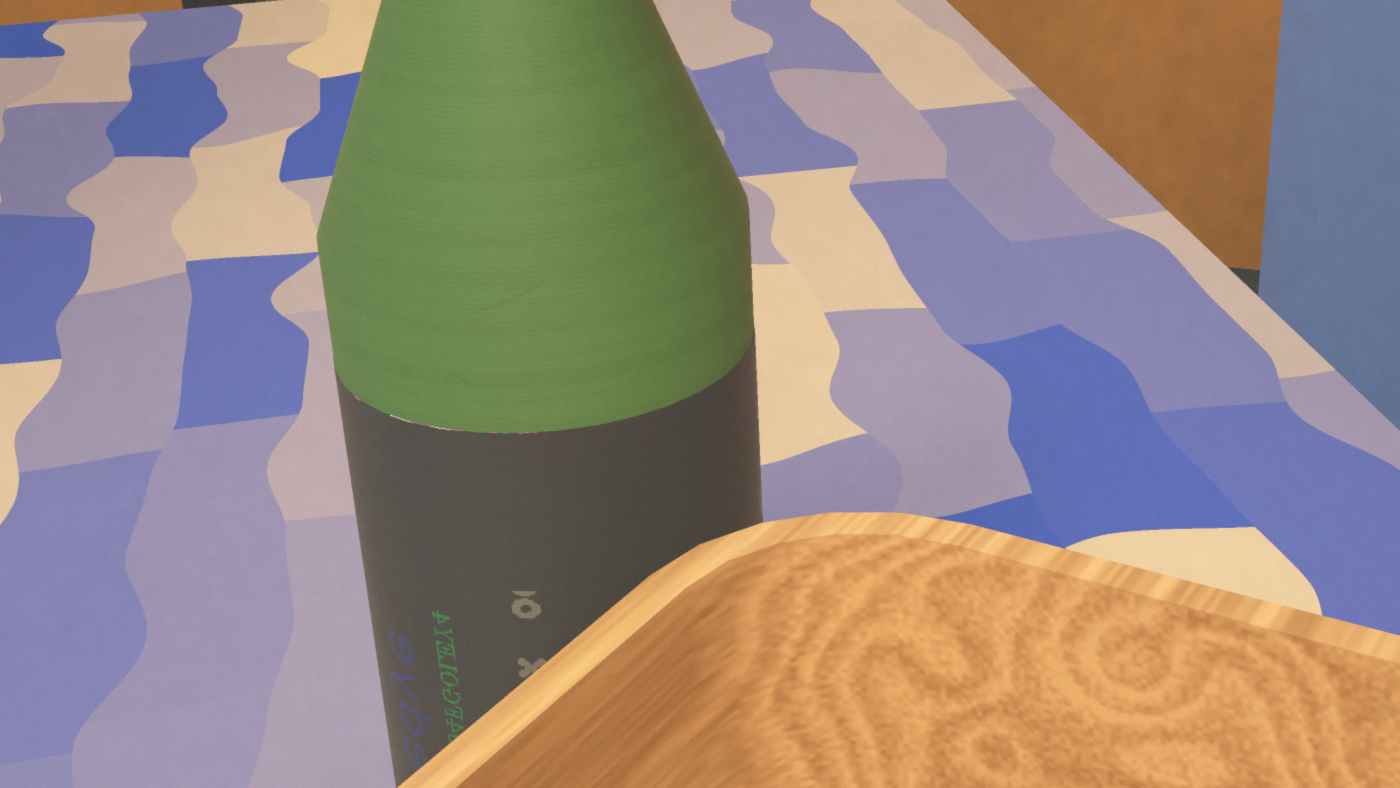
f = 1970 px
Between the surface at column 1151, row 225 and the surface at column 430, row 661, the one that lies farther from the camera is the surface at column 1151, row 225.
Between the surface at column 599, row 296 and the surface at column 499, row 748, the greater distance from the camera belongs to the surface at column 599, row 296.
The surface at column 13, row 504 is at a depth of 41 cm.
The camera depth at the surface at column 366, row 490 is 23 cm.
